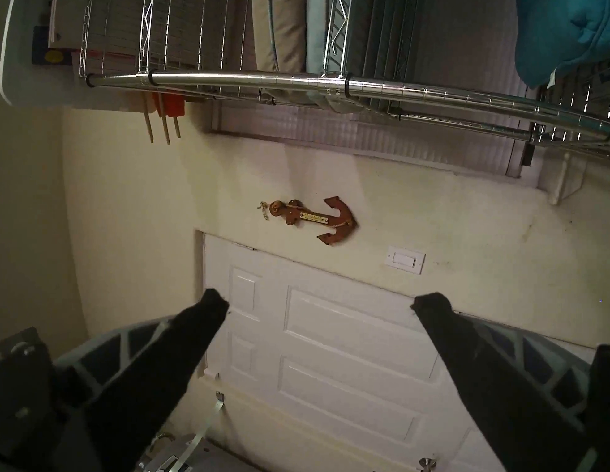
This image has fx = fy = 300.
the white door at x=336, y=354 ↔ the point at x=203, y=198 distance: 82cm
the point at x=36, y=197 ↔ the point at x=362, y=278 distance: 190cm
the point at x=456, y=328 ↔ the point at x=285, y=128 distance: 103cm
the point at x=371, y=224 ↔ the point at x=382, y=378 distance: 61cm
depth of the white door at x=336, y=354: 117cm
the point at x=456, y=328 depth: 9cm
